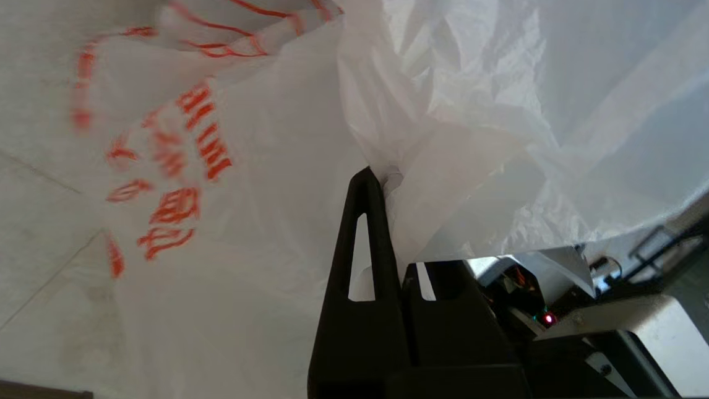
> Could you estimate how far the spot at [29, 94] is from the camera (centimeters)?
42.6 centimeters
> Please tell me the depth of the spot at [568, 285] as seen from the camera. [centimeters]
69.1 centimeters
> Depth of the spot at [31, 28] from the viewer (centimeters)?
40.3 centimeters
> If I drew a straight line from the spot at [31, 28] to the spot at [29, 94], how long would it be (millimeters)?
69 millimeters
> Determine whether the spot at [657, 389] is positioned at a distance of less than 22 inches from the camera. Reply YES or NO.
YES
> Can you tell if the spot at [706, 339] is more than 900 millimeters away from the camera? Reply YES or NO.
NO
